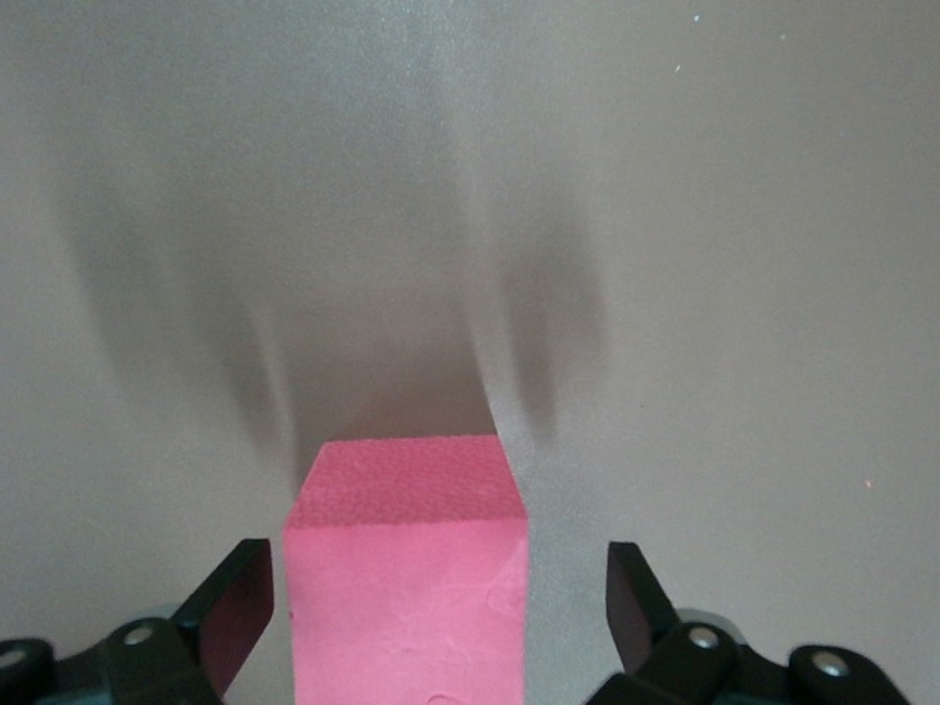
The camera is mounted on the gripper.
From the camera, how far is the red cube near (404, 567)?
0.132 m
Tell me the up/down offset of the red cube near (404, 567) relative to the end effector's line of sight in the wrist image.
up by 0.017 m
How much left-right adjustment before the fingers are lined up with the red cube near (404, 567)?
left by 0.006 m
